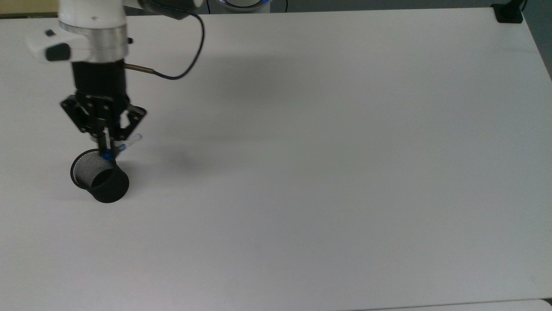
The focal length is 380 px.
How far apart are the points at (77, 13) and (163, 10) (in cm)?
12.4
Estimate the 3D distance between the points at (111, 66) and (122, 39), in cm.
4.3
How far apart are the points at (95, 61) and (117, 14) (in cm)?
7.0
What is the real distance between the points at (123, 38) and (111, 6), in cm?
4.8
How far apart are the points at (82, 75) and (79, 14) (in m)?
0.088
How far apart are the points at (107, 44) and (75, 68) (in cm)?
6.5
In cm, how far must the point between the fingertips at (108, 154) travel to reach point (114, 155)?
1.9
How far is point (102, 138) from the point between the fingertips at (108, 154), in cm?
3.3
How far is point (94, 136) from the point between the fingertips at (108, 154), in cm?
4.6
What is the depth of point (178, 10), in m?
0.564
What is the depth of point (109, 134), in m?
0.626
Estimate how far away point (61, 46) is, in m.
0.499
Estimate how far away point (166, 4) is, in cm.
55.5
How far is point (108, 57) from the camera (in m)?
0.535
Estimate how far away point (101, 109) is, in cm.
59.3
